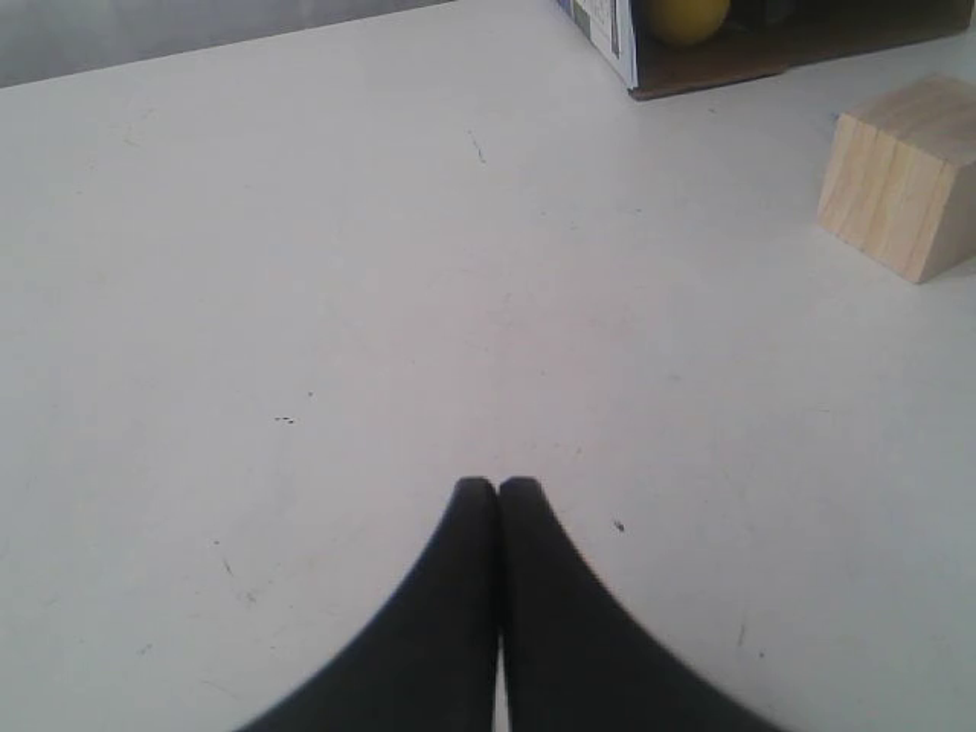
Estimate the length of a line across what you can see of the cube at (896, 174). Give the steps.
Real span ~ 9.6 cm
Edges: (896, 90), (896, 272)
Apparent span = 272 - 90 = 182 px
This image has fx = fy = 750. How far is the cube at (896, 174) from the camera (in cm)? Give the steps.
Depth = focal length * real span / apparent span = 750 * 9.6 / 182 = 39.6 cm
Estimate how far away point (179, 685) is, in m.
0.255
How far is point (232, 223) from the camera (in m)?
0.485
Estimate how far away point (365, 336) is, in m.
0.388
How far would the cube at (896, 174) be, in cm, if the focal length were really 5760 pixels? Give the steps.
Depth = focal length * real span / apparent span = 5760 * 9.6 / 182 = 303.8 cm
